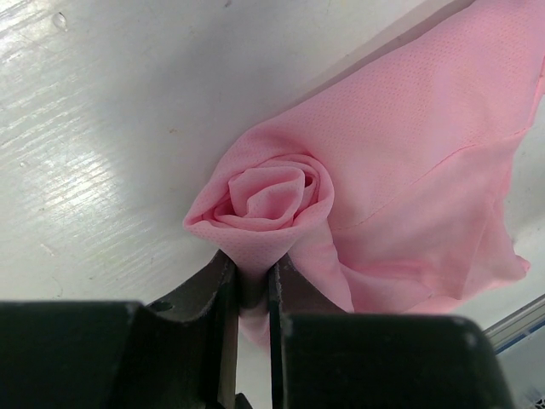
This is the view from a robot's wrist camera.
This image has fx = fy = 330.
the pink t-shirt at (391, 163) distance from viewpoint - 163 mm.
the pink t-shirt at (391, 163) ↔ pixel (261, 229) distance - 78 mm.
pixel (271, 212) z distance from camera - 131 mm.
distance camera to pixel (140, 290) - 161 mm.
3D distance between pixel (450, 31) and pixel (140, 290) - 179 mm.
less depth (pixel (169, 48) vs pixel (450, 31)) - Pixel (169, 48).
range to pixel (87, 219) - 131 mm.
